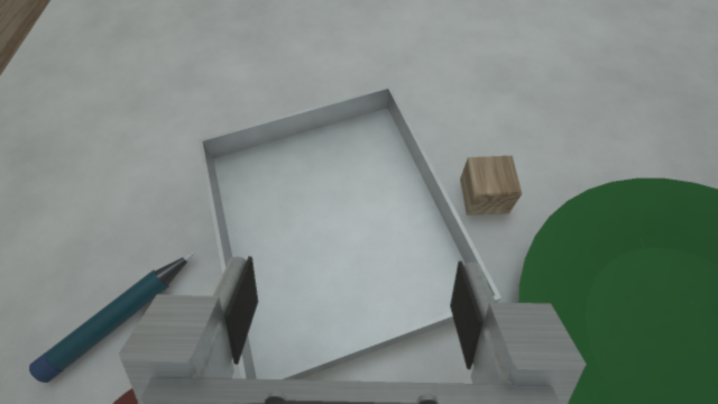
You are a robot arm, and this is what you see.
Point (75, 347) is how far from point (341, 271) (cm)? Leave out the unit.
15.3
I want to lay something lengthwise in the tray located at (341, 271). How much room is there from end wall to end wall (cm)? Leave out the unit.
16.1
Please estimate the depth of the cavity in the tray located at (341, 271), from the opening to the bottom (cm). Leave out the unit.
2.1
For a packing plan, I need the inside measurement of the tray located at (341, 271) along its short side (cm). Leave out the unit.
13.6
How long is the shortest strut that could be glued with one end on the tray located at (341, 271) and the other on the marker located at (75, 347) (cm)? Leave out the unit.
1.9
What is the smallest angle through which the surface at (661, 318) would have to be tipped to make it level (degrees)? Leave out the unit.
0
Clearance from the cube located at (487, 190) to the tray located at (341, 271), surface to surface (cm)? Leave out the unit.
1.4
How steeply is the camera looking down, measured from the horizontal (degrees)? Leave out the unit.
62
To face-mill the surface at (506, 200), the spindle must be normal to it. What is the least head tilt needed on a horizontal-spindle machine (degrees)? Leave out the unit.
1
